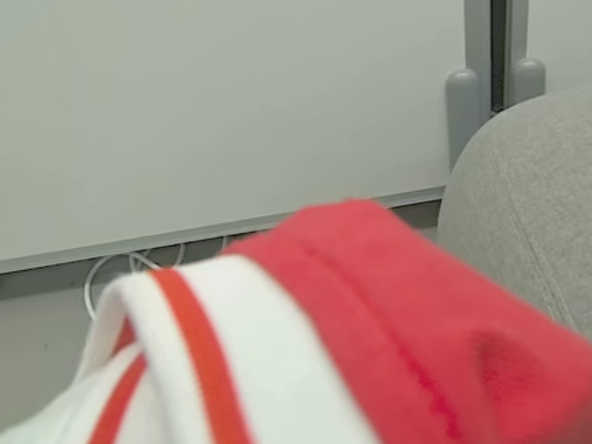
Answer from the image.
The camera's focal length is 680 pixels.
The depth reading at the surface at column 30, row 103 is 77.0 centimetres.
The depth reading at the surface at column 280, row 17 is 72.2 centimetres.
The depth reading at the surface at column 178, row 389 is 7.0 centimetres.
